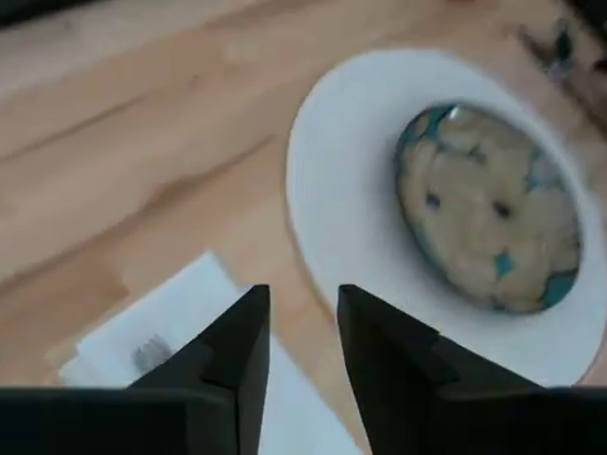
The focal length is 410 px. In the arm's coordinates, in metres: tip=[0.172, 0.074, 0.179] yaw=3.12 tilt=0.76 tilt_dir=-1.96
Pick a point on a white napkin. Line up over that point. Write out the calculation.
White napkin: at (181, 307)
Spot straight below the gripper: (192, 349)
Gap right in the image ≈ -0.009 m
Gap up in the image ≈ 0.029 m
Image right, in the arm's axes = (cos(yaw), sin(yaw)) = (cos(3.12), sin(3.12)) = (-1.000, 0.022)
Image up, in the arm's axes = (-sin(yaw), cos(yaw)) = (-0.022, -1.000)
Move = gap right × image right + gap up × image up = -0.009 × (-1.000, 0.022) + 0.029 × (-0.022, -1.000) = (0.008, -0.029) m
Target = tip + move = (0.172, 0.074) + (0.008, -0.029) = (0.180, 0.045) m
Length of the move = √(0.008² + (-0.029)²) = 0.030 m
Lined up before moving (within 0.02 m)? 0.030 ≥ 0.02, so no
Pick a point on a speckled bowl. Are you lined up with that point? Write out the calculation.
Speckled bowl: at (484, 197)
Spot straight below the gripper: (192, 349)
Gap right in the image ≈ 0.283 m
Gap up in the image ≈ 0.151 m
Image right, in the arm's axes = (cos(yaw), sin(yaw)) = (cos(3.12), sin(3.12)) = (-1.000, 0.022)
Image up, in the arm's axes = (-sin(yaw), cos(yaw)) = (-0.022, -1.000)
Move = gap right × image right + gap up × image up = 0.283 × (-1.000, 0.022) + 0.151 × (-0.022, -1.000) = (-0.286, -0.145) m
Target = tip + move = (0.172, 0.074) + (-0.286, -0.145) = (-0.114, -0.071) m
Length of the move = √((-0.286)² + (-0.145)²) = 0.321 m
Lined up (within 0.02 m)? 0.321 ≥ 0.02, so no
